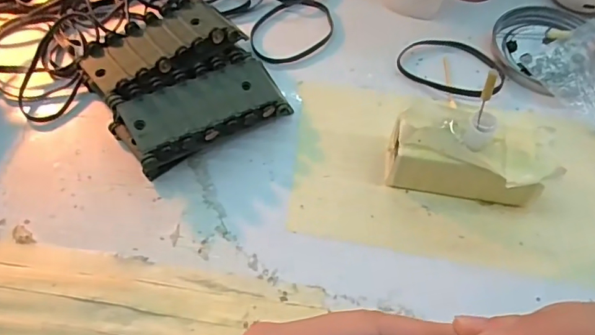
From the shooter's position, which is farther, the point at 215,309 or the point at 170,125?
the point at 170,125

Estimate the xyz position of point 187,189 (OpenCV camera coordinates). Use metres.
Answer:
(-0.062, 0.012, 0.276)

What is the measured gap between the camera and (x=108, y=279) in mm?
243

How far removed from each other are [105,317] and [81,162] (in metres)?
0.10

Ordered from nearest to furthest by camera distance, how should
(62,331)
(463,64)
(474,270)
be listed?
(62,331)
(474,270)
(463,64)

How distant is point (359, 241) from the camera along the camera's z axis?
0.26m

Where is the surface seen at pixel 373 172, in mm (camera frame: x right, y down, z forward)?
(44, 3, 282)

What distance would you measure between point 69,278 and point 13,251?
3.6cm

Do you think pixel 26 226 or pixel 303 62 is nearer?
pixel 26 226

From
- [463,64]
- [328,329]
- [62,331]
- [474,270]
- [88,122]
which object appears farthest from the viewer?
[463,64]

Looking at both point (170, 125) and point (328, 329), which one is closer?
point (328, 329)

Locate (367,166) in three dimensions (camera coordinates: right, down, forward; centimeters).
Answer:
(4.1, -0.1, 28.4)

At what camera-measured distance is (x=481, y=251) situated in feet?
0.84

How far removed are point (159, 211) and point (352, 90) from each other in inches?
5.65

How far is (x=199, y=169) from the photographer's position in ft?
0.93

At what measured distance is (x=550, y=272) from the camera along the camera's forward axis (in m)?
0.25

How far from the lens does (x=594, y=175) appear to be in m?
0.28

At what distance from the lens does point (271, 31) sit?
345 mm

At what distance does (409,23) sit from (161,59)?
0.18 metres

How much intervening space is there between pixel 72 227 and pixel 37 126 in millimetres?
76

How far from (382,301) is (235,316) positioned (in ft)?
0.24

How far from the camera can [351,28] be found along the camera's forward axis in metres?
0.35

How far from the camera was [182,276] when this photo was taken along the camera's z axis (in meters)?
0.25
